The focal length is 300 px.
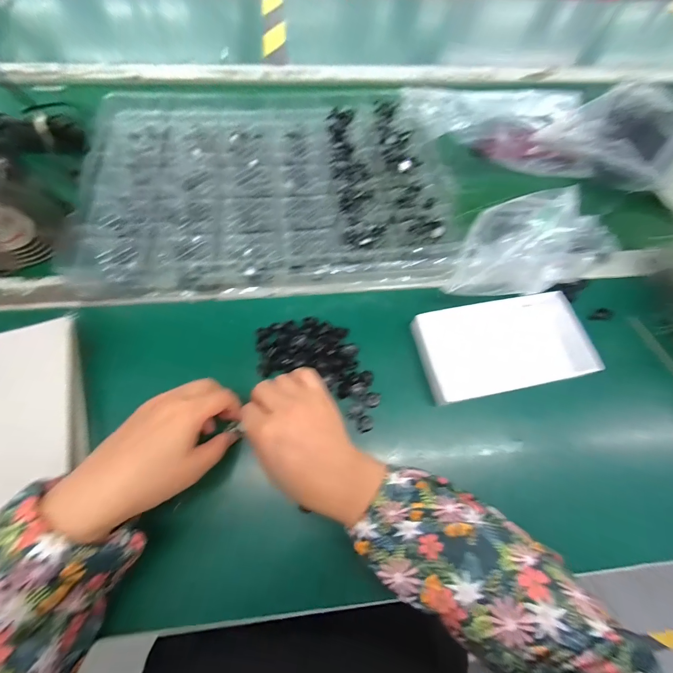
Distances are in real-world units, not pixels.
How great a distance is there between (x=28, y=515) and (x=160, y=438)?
7.6cm

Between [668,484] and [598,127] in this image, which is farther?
[668,484]

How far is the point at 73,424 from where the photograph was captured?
0.277 meters

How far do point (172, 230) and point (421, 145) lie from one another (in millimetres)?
346

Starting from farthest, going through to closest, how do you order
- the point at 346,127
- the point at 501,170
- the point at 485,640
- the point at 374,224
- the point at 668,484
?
the point at 668,484
the point at 501,170
the point at 346,127
the point at 374,224
the point at 485,640

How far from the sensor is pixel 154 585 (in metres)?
0.254

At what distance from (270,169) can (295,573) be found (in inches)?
18.76

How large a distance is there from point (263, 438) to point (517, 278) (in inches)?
11.30

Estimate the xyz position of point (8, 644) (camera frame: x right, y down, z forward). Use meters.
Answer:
(-0.190, 0.179, 0.174)

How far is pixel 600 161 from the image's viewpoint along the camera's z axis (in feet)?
1.376

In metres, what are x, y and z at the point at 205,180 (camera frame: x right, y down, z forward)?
(-0.168, -0.201, 0.386)

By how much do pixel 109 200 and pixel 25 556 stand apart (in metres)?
0.356

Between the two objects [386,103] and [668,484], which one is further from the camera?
[668,484]

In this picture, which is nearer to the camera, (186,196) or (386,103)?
(186,196)

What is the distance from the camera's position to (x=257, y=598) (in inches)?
11.04

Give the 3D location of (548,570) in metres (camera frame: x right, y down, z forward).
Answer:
(0.150, 0.166, 0.212)

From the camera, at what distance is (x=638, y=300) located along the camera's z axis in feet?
1.299

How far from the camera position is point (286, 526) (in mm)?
312

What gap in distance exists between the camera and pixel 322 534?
0.310 meters

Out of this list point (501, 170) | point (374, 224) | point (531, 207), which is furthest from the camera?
point (501, 170)

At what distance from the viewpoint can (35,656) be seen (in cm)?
18.3

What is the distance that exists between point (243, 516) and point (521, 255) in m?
0.381

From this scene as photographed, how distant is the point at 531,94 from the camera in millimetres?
541
